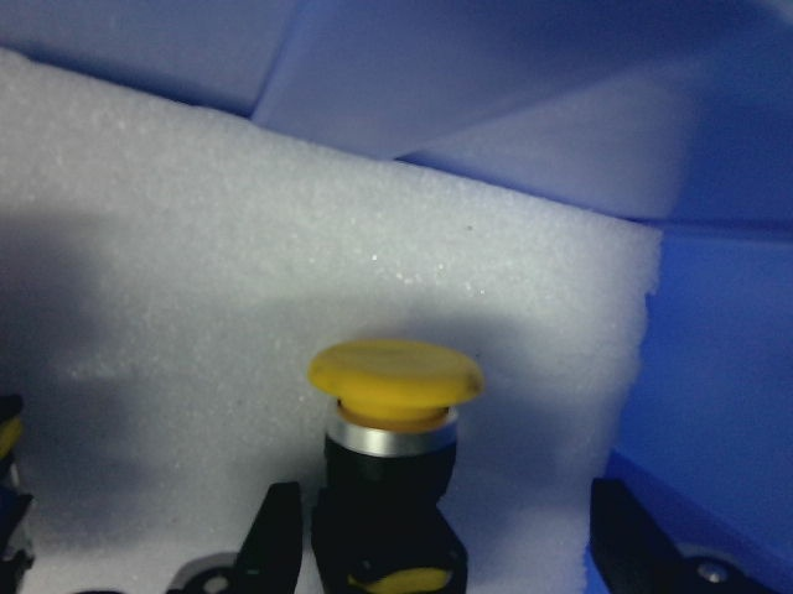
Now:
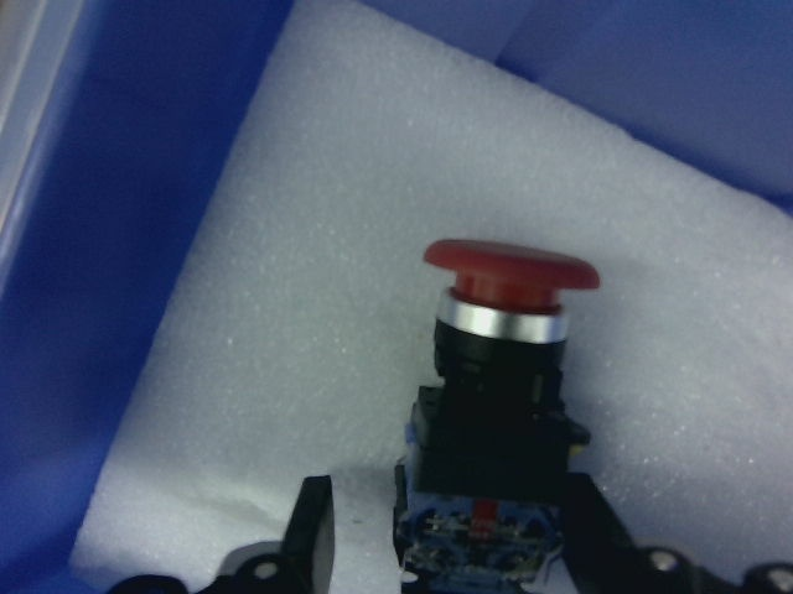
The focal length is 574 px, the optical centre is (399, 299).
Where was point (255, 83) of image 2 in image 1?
out of view
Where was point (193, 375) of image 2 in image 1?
out of view
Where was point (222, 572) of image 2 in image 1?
on the gripper
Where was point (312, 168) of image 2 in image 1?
out of view
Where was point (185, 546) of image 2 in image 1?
out of view
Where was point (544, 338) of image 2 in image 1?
moved
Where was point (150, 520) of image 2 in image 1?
out of view
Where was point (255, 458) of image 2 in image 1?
out of view
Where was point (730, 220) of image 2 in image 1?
[188, 142]
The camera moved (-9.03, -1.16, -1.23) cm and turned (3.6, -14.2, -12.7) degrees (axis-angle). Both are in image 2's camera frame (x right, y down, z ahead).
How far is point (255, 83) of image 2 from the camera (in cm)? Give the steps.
In image 1: out of view, so can't triangulate
Estimated depth ≈ 14.1 cm
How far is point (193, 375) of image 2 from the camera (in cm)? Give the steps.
In image 1: out of view, so can't triangulate
Estimated depth ≈ 15.1 cm
